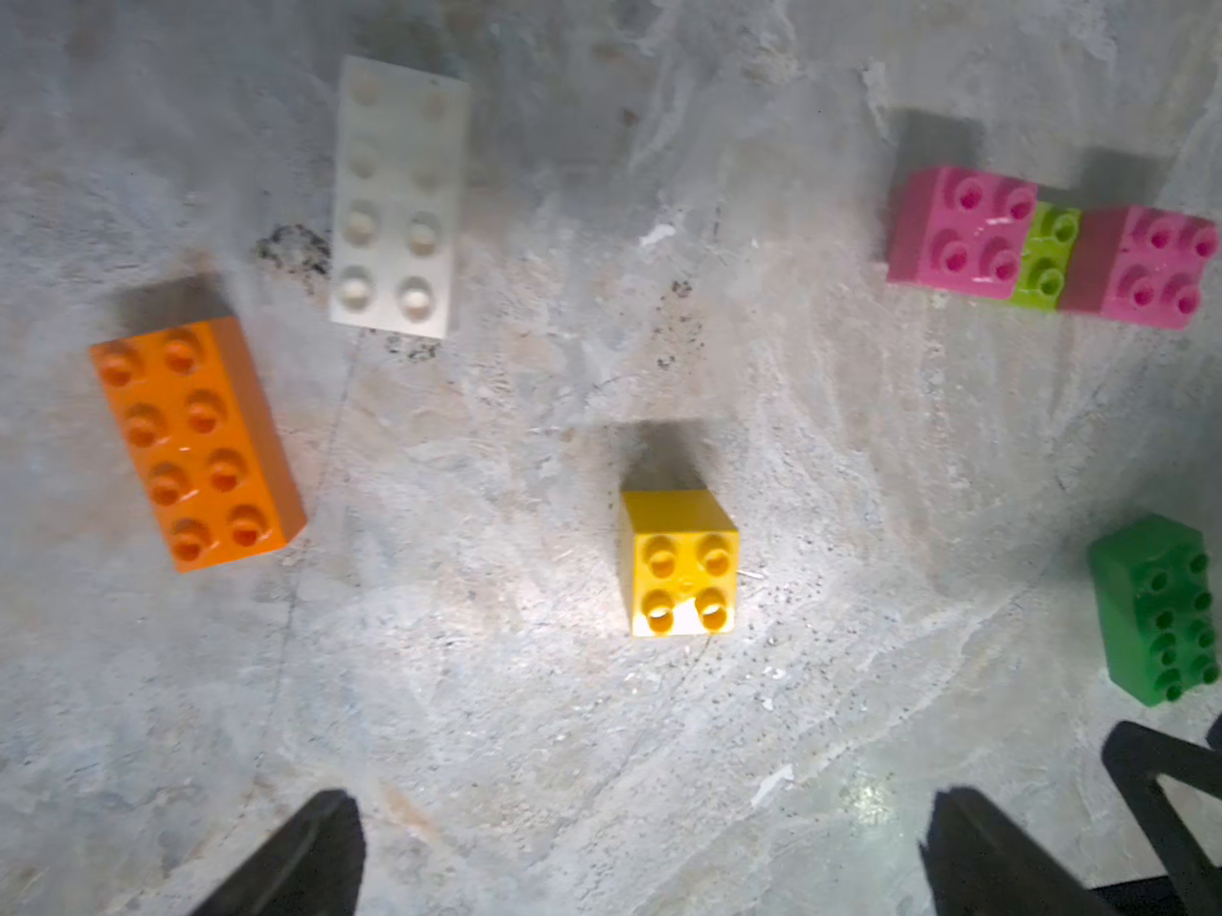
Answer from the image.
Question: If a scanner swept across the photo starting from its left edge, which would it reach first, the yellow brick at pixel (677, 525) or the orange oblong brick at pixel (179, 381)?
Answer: the orange oblong brick

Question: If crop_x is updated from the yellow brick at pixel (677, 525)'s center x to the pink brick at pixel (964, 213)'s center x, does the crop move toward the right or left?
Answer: right

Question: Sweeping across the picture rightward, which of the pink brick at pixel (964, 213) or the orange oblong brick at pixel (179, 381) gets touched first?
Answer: the orange oblong brick

